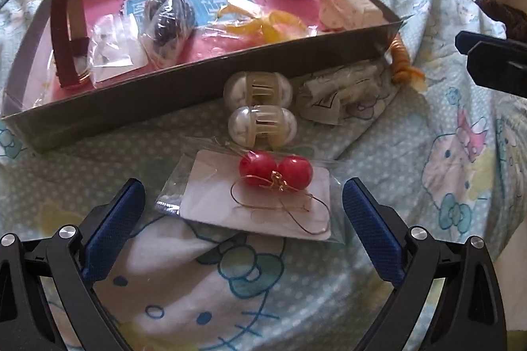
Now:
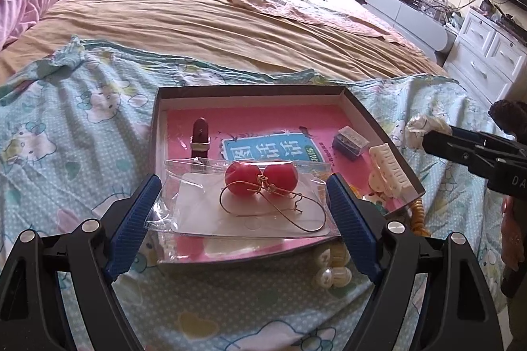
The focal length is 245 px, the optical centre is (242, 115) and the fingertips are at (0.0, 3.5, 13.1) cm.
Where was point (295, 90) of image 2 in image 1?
out of view
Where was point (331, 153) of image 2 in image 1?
out of view
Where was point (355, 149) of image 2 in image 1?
out of view
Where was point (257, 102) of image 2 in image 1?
out of view
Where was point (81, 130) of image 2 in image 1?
out of view
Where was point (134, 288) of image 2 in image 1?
[3, 176]
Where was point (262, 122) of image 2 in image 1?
out of view
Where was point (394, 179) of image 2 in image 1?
[349, 1]
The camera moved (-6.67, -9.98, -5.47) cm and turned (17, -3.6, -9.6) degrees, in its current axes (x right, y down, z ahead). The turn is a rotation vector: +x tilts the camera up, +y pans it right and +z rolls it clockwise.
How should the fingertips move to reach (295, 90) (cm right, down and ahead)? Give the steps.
Match in image 1: out of view, so can't triangulate
Depth by eye ≈ 36.9 cm
Right of the camera ≈ 8.2 cm
Down from the camera ≈ -3.8 cm
Offset = (right, down, depth) − fingertips = (8.2, -3.8, 36.9) − (0.0, 3.5, 13.1) = (8.2, -7.3, 23.8) cm
Between the fingers? no
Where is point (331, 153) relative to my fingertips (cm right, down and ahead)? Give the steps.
Match in image 1: out of view, so can't triangulate
Depth by eye ≈ 30.9 cm
Right of the camera ≈ 12.0 cm
Down from the camera ≈ 5.1 cm
Offset = (right, down, depth) − fingertips = (12.0, 5.1, 30.9) − (0.0, 3.5, 13.1) = (12.0, 1.6, 17.8) cm
Between the fingers? no
